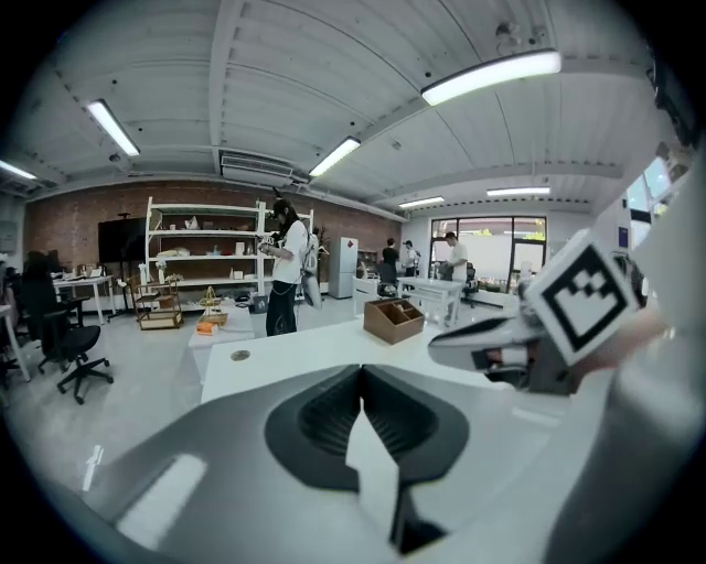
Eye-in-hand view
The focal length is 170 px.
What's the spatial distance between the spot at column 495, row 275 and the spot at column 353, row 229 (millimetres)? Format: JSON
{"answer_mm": 4193}
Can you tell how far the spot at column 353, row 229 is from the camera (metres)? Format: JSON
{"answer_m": 4.567}
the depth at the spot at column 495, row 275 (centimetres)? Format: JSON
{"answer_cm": 382.9}
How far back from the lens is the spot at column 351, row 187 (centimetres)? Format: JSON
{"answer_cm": 381.3}
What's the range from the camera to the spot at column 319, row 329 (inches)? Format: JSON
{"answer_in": 24.3}
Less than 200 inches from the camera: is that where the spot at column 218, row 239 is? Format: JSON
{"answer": true}
